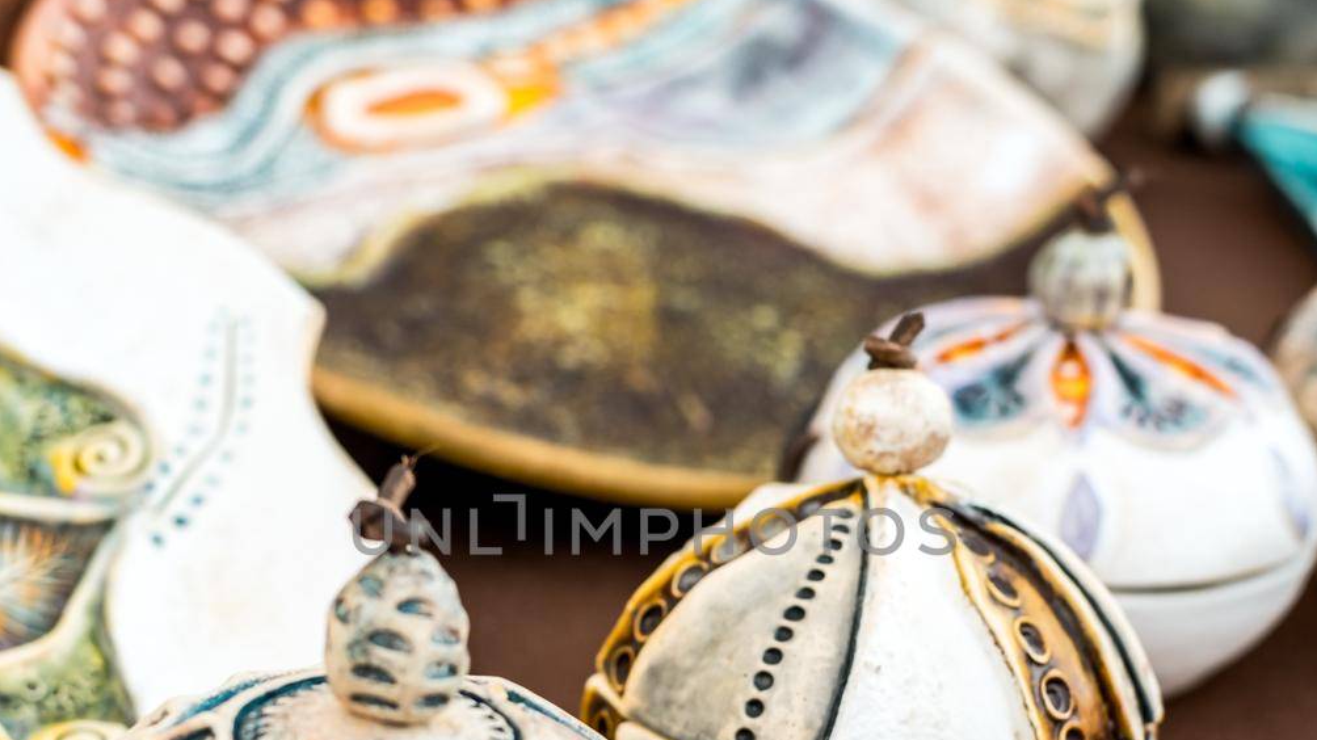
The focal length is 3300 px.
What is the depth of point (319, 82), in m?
0.897
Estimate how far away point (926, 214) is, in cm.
91.7
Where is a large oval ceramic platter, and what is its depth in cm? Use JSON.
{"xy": [554, 162], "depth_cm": 89.5}
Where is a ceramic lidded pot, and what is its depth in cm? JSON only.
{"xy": [893, 732], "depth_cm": 61.6}
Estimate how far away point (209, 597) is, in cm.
68.6
